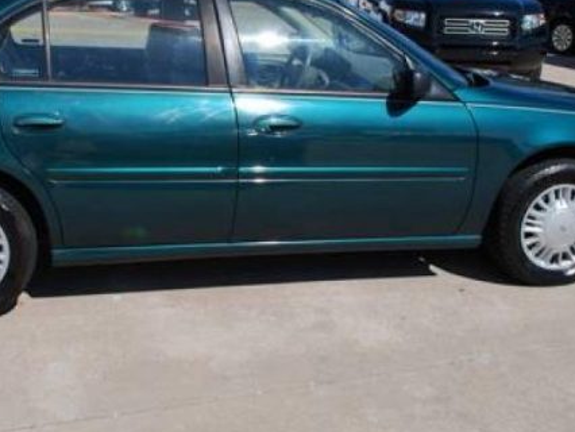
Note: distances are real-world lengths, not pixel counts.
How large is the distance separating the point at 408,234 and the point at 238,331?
3.51ft

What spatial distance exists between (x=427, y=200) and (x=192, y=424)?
1.83 m

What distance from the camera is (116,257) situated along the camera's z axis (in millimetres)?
4340

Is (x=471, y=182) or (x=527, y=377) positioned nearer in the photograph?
(x=527, y=377)

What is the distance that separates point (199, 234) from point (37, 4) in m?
1.32

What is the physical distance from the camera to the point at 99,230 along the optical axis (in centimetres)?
425

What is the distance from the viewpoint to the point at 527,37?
33.7 ft

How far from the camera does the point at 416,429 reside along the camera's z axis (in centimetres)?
350

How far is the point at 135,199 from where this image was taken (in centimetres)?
421

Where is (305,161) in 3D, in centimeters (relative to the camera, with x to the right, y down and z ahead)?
(8, -26, 440)

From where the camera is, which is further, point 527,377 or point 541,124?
point 541,124

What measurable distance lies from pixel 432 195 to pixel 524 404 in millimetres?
1268

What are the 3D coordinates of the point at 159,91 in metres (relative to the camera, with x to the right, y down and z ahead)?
(-0.59, -0.58, 4.21)

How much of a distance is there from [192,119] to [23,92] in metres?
0.78

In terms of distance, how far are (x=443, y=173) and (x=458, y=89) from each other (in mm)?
441

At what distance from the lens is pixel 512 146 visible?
4.74m

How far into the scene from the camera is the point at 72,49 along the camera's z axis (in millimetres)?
4217

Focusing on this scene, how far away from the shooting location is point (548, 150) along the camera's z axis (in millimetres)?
4868

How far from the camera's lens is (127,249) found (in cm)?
433

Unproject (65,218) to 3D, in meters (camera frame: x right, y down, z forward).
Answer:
(-1.02, 0.01, 4.17)

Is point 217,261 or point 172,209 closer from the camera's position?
point 172,209
